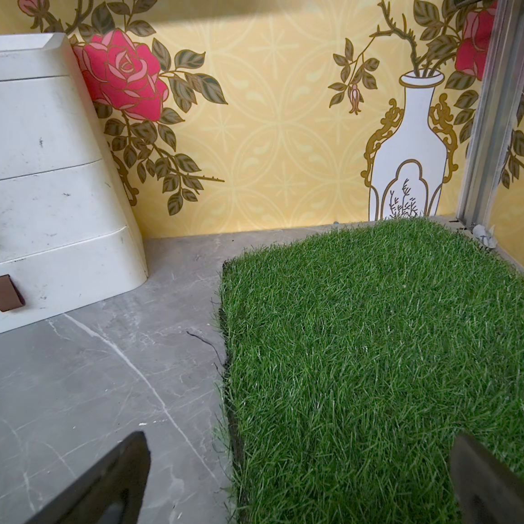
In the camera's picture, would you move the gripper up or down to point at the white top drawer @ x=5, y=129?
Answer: Needs to go up.
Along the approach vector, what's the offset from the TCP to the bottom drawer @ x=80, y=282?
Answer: Looks like 275 mm.
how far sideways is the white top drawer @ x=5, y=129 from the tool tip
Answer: About 284 mm left, I think.
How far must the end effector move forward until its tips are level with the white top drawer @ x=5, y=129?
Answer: The white top drawer @ x=5, y=129 is 260 mm ahead.
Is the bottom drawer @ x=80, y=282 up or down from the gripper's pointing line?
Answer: It's down in the gripper's frame.
